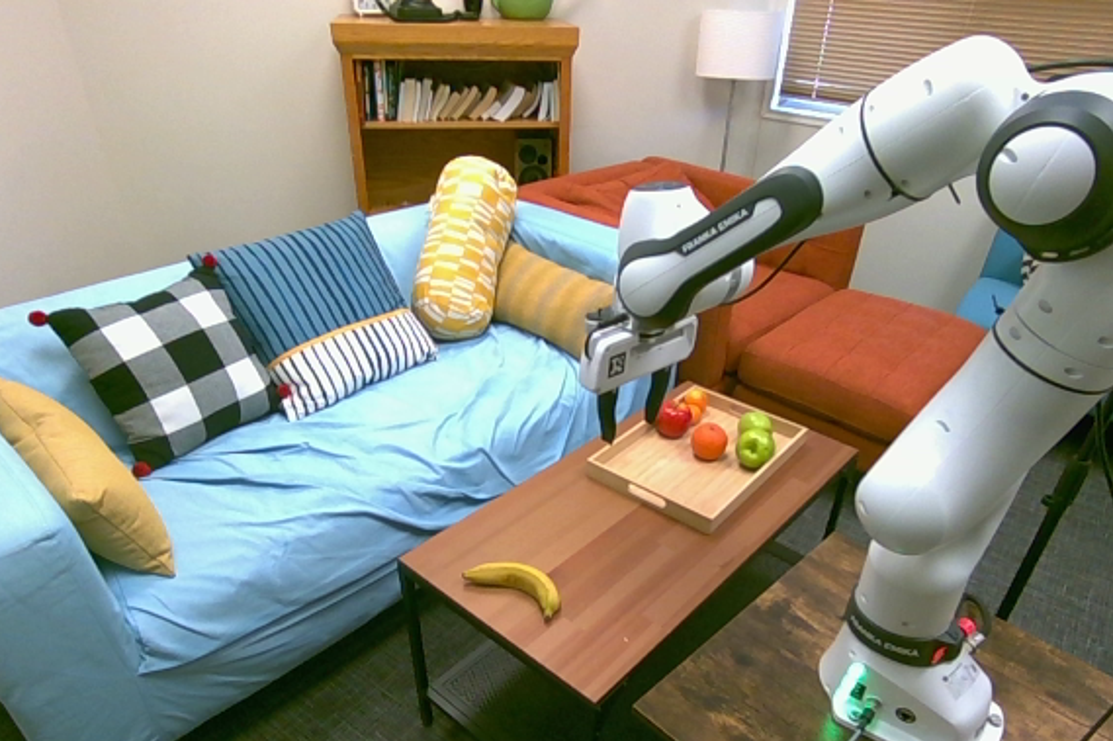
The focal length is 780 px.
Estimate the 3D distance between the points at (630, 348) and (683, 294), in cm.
20.0
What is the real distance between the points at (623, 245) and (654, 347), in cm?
15.6
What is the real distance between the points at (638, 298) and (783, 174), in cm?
19.8
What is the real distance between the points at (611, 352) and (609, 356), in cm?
0.6
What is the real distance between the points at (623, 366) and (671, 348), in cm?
9.9
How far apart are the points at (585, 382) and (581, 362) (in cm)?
2.6
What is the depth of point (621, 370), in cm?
103.0
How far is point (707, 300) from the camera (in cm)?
88.3
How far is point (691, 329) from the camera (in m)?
1.09
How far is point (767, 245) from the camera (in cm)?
76.3
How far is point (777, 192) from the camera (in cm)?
73.5
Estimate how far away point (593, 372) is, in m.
1.00
